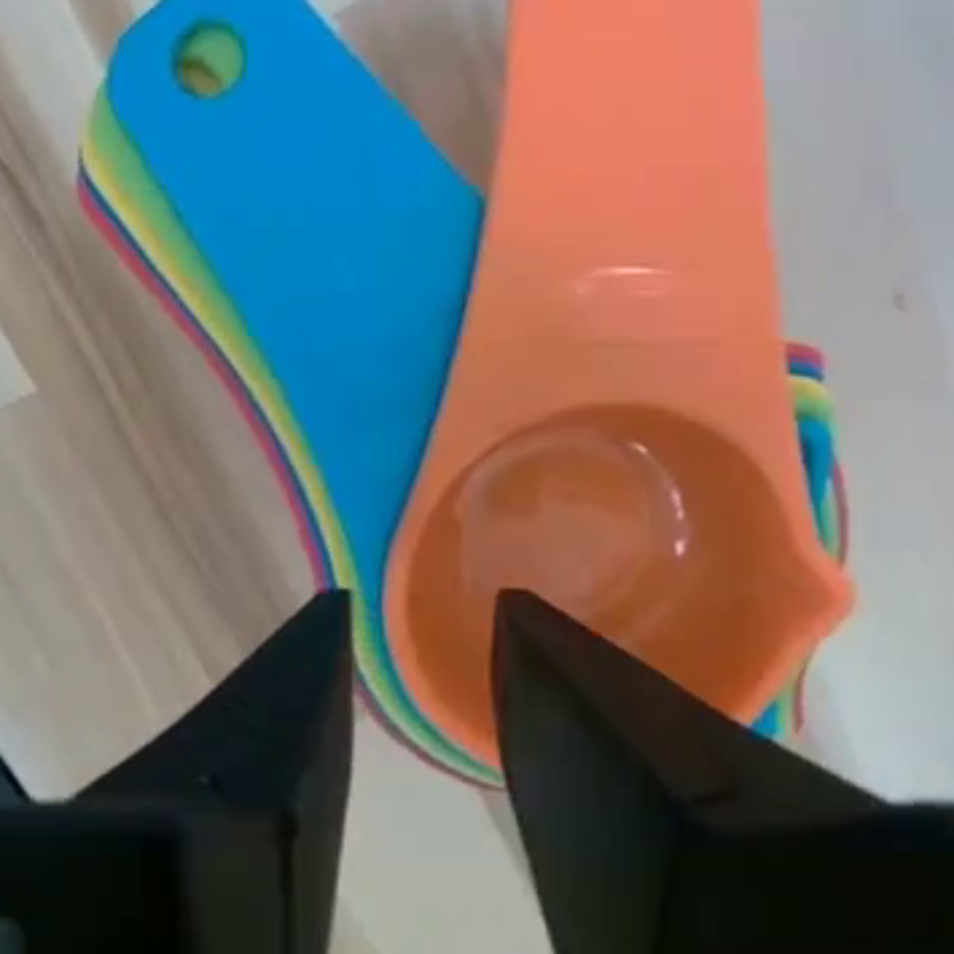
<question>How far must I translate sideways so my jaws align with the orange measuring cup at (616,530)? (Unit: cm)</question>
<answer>2.8 centimeters right</answer>
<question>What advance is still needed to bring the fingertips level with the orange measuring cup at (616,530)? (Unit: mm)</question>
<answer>approx. 22 millimeters</answer>
